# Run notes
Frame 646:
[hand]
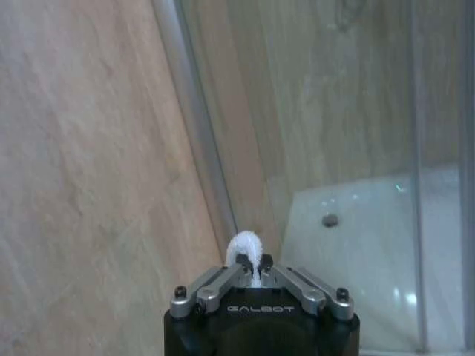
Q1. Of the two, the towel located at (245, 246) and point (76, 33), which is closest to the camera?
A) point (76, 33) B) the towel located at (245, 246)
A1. B)

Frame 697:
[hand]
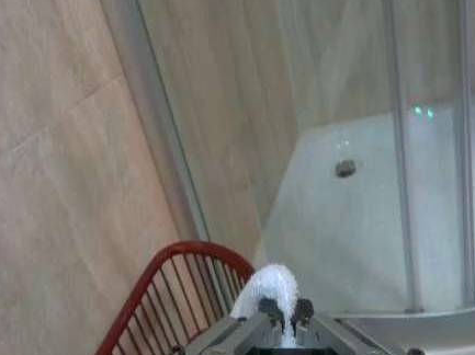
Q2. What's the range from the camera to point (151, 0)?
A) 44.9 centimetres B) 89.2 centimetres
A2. A)

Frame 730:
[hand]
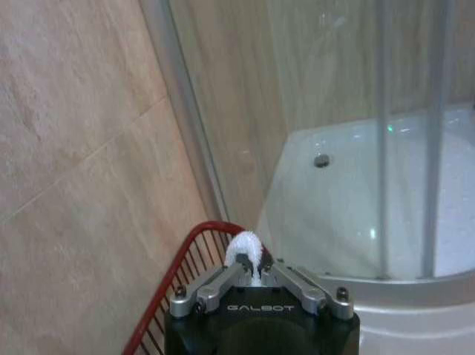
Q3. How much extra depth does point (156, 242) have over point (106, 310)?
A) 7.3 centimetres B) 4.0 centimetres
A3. A)

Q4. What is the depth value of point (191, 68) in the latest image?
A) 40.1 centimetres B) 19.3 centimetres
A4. A)

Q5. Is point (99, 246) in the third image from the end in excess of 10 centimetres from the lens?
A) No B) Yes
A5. B)

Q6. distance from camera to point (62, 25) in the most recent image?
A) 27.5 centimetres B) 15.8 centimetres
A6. A)

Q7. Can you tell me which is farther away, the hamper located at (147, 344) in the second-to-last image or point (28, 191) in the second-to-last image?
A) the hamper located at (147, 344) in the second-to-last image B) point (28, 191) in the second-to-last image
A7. A)

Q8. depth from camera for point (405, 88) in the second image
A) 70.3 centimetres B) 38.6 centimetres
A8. B)

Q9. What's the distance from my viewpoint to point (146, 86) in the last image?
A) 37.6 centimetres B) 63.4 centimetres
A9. A)

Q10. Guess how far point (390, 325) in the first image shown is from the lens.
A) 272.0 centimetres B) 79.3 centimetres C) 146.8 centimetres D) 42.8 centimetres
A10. D)

